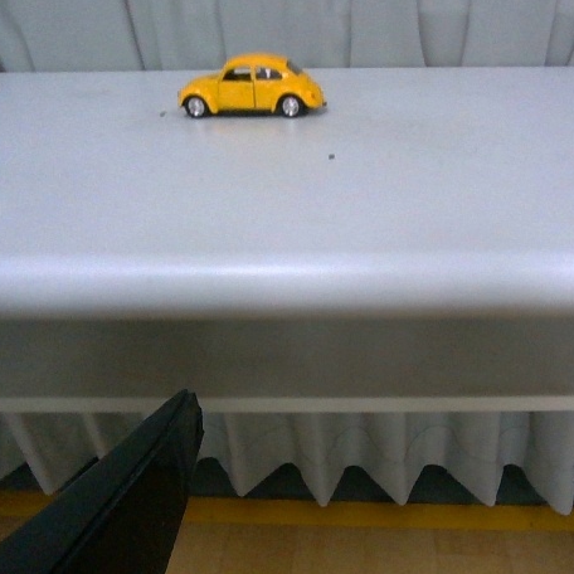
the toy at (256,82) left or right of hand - left
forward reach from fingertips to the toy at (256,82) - 0.37 metres
